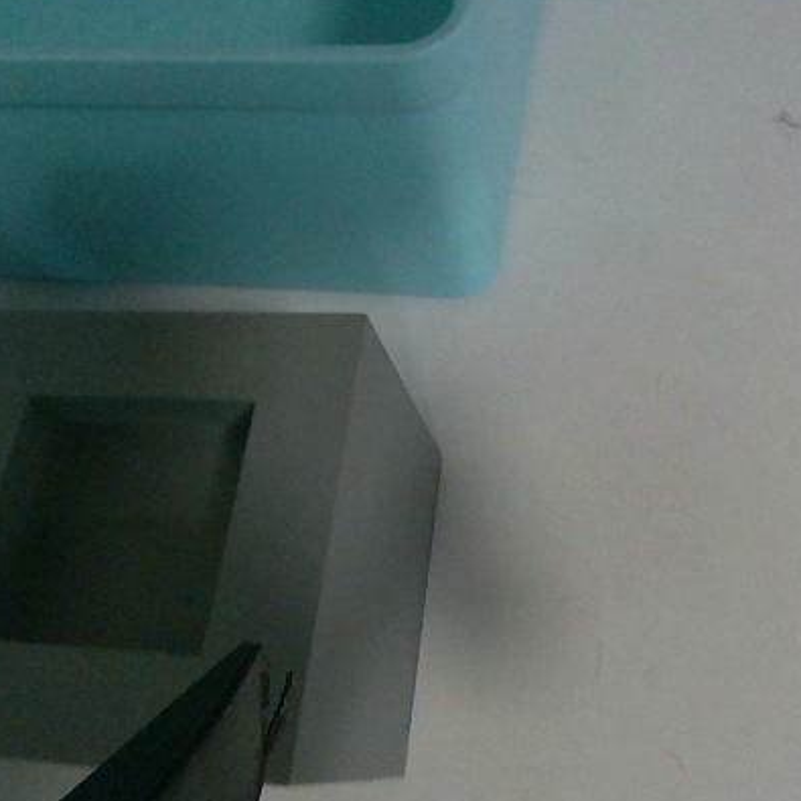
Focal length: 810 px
**Question:** i need the depth for the square-recess cube
Round it. Say it as you would aloud.
**Answer:** Seventeen centimetres

**Question:** Is the square-recess cube left or right of the gripper, and by how much? Round it. Say it as you would aloud.
**Answer:** Left eight centimetres

